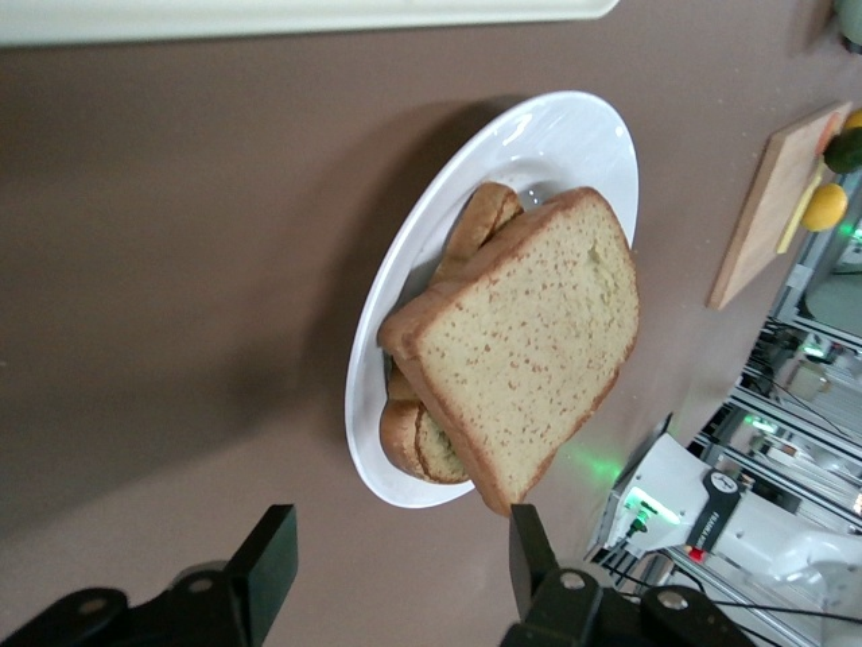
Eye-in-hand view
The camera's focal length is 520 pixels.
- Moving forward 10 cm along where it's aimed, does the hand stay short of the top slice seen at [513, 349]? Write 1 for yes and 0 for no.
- 0
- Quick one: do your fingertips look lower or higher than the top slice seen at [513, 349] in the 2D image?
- In the 2D image, the fingertips appear lower than the top slice seen at [513, 349].
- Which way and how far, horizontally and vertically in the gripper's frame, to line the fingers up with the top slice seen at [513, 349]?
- Move the gripper 1.7 in to the right and 1.9 in up.
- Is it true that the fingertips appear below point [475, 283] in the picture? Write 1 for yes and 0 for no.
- 1.
